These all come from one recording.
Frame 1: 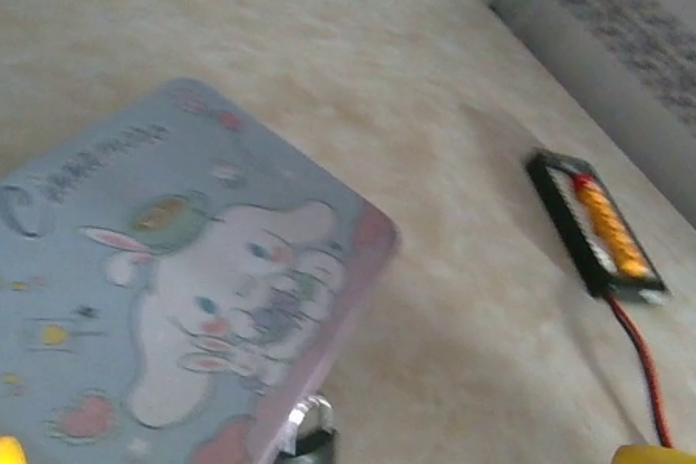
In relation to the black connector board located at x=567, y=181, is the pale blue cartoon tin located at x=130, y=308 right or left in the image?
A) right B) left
B)
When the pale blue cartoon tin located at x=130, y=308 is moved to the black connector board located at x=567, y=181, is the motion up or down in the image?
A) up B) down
A)
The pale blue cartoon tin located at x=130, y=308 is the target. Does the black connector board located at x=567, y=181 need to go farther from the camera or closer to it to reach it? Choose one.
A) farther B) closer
B)
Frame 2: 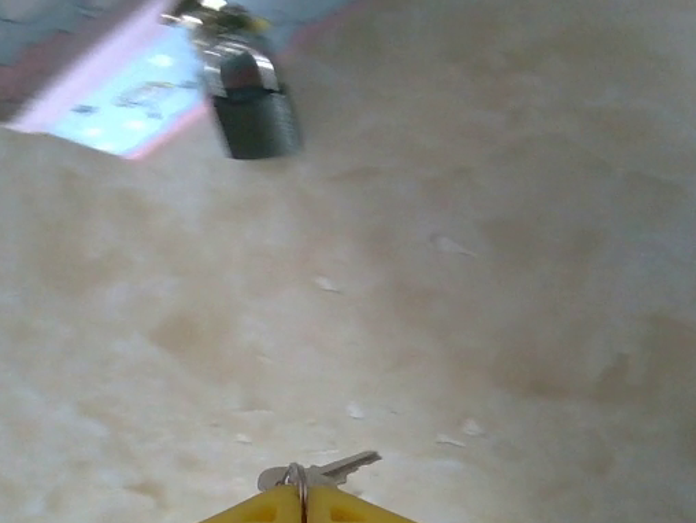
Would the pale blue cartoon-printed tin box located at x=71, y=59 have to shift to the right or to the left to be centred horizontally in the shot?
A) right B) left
A)
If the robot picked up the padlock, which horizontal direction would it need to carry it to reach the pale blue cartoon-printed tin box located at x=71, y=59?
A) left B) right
A)
